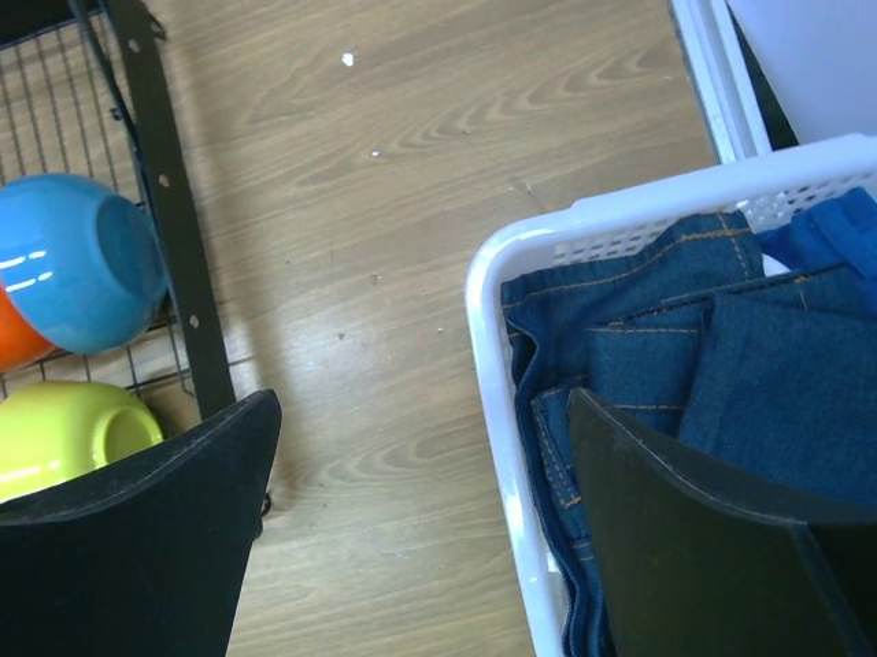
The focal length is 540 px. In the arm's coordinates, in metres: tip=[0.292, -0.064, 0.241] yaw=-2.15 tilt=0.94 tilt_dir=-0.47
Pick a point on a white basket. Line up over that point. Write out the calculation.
White basket: at (772, 185)
Going straight down, the gripper lands at: (479, 378)
Error right in the image ≈ 0.151 m
Error up in the image ≈ 0.095 m
Image right, in the arm's axes = (cos(yaw), sin(yaw)) = (cos(-2.15), sin(-2.15)) = (-0.547, -0.837)
Image up, in the arm's axes = (-sin(yaw), cos(yaw)) = (0.837, -0.547)
Move = error right × image right + error up × image up = 0.151 × (-0.547, -0.837) + 0.095 × (0.837, -0.547) = (-0.003, -0.178) m
Goal = tip + move = (0.292, -0.064) + (-0.003, -0.178) = (0.289, -0.242) m
Length of the move = √((-0.003)² + (-0.178)²) = 0.178 m
Already lined up (within 0.02 m)? 0.178 ≥ 0.02, so no
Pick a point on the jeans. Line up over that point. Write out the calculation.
Jeans: at (613, 327)
Going straight down, the gripper lands at: (479, 378)
Error right in the image ≈ 0.073 m
Error up in the image ≈ 0.027 m
Image right, in the arm's axes = (cos(yaw), sin(yaw)) = (cos(-2.15), sin(-2.15)) = (-0.547, -0.837)
Image up, in the arm's axes = (-sin(yaw), cos(yaw)) = (0.837, -0.547)
Move = error right × image right + error up × image up = 0.073 × (-0.547, -0.837) + 0.027 × (0.837, -0.547) = (-0.017, -0.076) m
Goal = tip + move = (0.292, -0.064) + (-0.017, -0.076) = (0.275, -0.140) m
Length of the move = √((-0.017)² + (-0.076)²) = 0.078 m
Already lined up (within 0.02 m)? 0.078 ≥ 0.02, so no
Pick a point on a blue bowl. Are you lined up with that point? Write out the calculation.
Blue bowl: at (84, 277)
Going straight down, the gripper lands at: (479, 378)
Error right in the image ≈ -0.216 m
Error up in the image ≈ 0.061 m
Image right, in the arm's axes = (cos(yaw), sin(yaw)) = (cos(-2.15), sin(-2.15)) = (-0.547, -0.837)
Image up, in the arm's axes = (-sin(yaw), cos(yaw)) = (0.837, -0.547)
Move = error right × image right + error up × image up = -0.216 × (-0.547, -0.837) + 0.061 × (0.837, -0.547) = (0.169, 0.147) m
Goal = tip + move = (0.292, -0.064) + (0.169, 0.147) = (0.461, 0.083) m
Length of the move = √(0.169² + 0.147²) = 0.224 m
Lined up (within 0.02 m)? 0.224 ≥ 0.02, so no
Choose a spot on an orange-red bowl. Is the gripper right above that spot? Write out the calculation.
Orange-red bowl: at (22, 345)
Going straight down, the gripper lands at: (479, 378)
Error right in the image ≈ -0.284 m
Error up in the image ≈ 0.023 m
Image right, in the arm's axes = (cos(yaw), sin(yaw)) = (cos(-2.15), sin(-2.15)) = (-0.547, -0.837)
Image up, in the arm's axes = (-sin(yaw), cos(yaw)) = (0.837, -0.547)
Move = error right × image right + error up × image up = -0.284 × (-0.547, -0.837) + 0.023 × (0.837, -0.547) = (0.175, 0.225) m
Goal = tip + move = (0.292, -0.064) + (0.175, 0.225) = (0.467, 0.161) m
Length of the move = √(0.175² + 0.225²) = 0.285 m
Lined up (within 0.02 m)? 0.285 ≥ 0.02, so no
